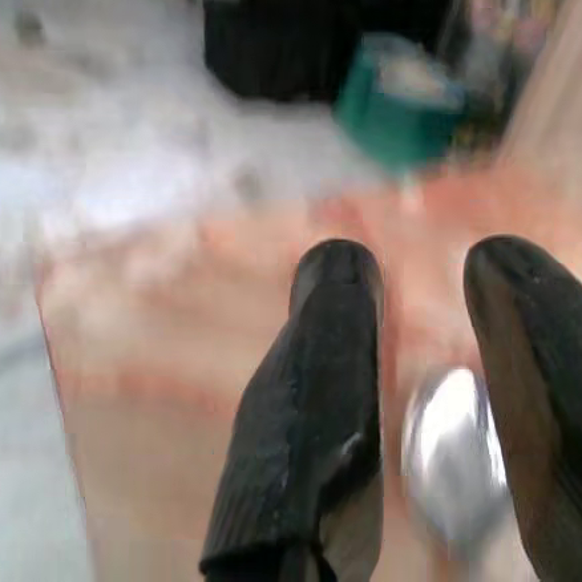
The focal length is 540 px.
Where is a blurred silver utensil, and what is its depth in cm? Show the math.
Pixel: (455, 461)
Opposite edges: (429, 371), (472, 554)
Span in the image = √((472 − 429)² + (554 − 371)²) = 188 px
Actual span ≈ 6.9 cm
Depth = focal length × actual span / span in the image = 540 × 6.9 / 188 = 19.8 cm
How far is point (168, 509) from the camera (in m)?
0.17
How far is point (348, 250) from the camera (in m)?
0.10
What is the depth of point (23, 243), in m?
1.14
